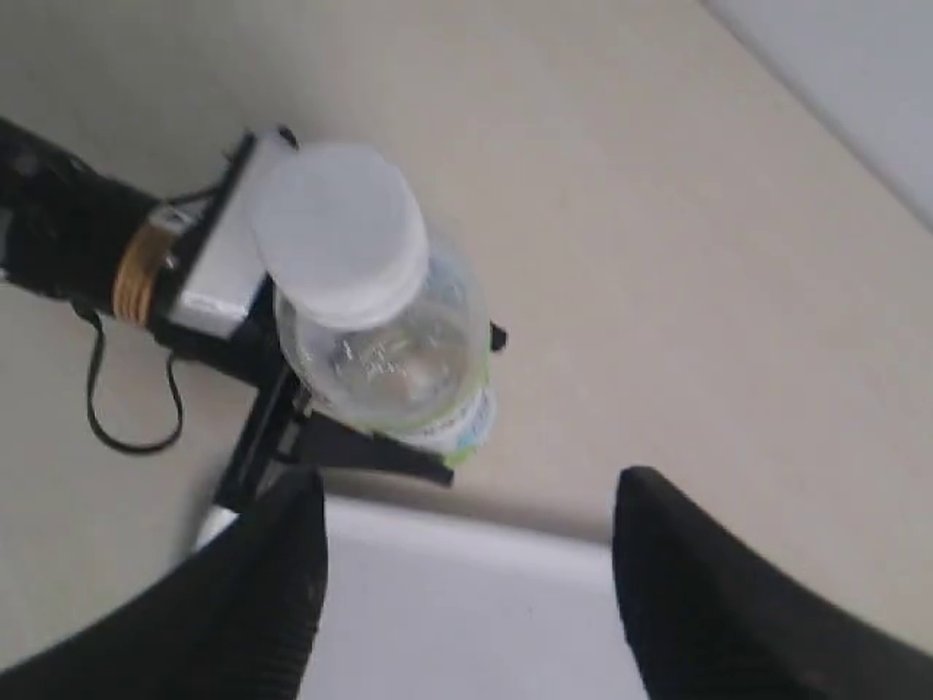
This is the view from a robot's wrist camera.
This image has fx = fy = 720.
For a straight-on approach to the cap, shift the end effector 2.9 cm left and 3.5 cm up.
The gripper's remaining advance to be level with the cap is 5.9 cm.
